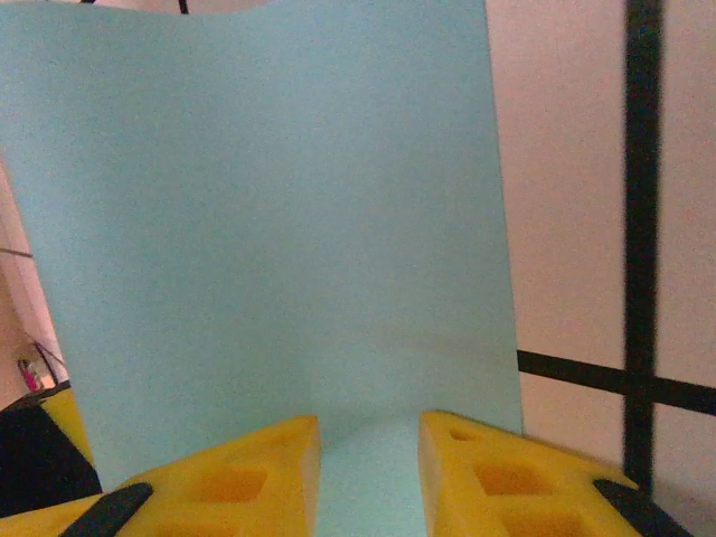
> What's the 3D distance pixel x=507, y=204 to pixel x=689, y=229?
The distance is about 2.3 centimetres.
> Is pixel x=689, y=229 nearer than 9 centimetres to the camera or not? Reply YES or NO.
YES.
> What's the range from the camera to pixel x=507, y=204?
About 6.8 centimetres from the camera.
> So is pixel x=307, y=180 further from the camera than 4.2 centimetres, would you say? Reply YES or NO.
YES.
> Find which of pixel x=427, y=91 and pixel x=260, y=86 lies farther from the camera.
It would be pixel x=260, y=86.
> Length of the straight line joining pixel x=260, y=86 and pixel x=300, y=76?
~1.3 centimetres
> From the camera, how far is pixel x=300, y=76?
9.0 centimetres or so.
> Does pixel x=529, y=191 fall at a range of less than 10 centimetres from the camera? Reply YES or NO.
YES.
